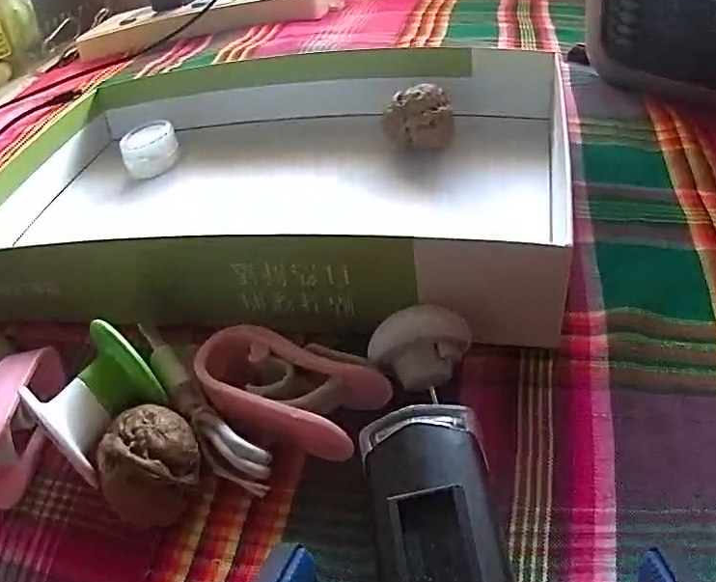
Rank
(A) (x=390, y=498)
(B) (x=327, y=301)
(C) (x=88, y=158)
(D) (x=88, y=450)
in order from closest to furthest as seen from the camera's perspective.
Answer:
(A) (x=390, y=498) → (D) (x=88, y=450) → (B) (x=327, y=301) → (C) (x=88, y=158)

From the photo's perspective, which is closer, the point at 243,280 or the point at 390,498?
the point at 390,498

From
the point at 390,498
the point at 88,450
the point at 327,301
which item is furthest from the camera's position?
the point at 327,301

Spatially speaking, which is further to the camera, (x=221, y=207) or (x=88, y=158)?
(x=88, y=158)

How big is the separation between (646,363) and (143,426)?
130mm

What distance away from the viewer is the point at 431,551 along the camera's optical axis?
9.8cm

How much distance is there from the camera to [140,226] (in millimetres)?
238

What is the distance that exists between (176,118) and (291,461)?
0.728ft

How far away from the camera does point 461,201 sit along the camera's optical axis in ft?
0.696

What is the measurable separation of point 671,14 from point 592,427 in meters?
0.220

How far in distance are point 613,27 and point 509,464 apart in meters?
0.238

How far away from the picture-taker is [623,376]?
0.146 m

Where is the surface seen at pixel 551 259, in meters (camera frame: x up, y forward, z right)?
(0.008, 0.135, 0.045)

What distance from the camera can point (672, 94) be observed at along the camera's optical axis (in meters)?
0.264

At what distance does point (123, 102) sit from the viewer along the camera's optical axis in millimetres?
299

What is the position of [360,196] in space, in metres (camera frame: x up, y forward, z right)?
(0.036, 0.224, 0.000)

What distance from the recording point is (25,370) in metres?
0.155

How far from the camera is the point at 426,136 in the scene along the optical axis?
229 mm

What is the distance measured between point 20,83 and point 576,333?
626 mm

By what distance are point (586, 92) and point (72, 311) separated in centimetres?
25.8

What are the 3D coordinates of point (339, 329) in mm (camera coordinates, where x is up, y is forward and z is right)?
(-11, 166, -5)

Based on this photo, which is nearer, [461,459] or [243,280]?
[461,459]

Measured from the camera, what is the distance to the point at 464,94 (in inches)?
10.11
